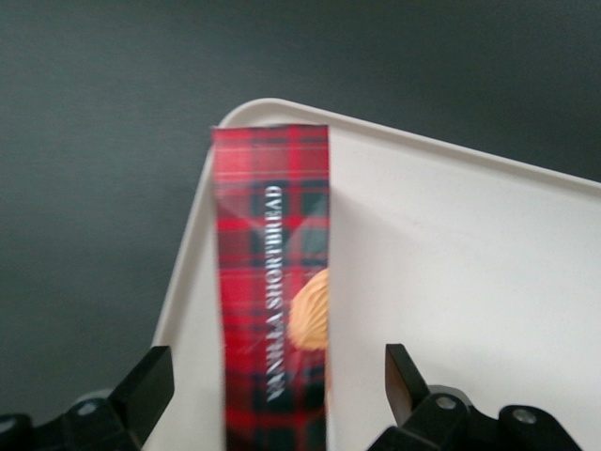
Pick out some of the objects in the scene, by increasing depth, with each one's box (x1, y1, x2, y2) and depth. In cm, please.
- red plaid shortbread box: [212, 125, 330, 451]; 13.9 cm
- white plastic tray: [146, 100, 601, 451]; 22.2 cm

